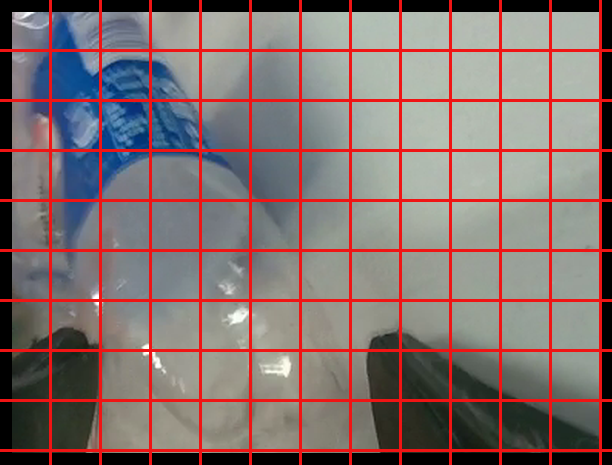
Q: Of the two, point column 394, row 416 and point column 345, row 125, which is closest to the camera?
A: point column 394, row 416
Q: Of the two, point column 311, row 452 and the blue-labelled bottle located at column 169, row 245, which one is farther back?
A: point column 311, row 452
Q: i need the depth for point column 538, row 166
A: 14.5cm
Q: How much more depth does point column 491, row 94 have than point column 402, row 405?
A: 3.6cm
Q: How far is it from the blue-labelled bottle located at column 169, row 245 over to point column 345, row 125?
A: 7.5cm
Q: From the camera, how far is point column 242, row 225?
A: 14.5cm
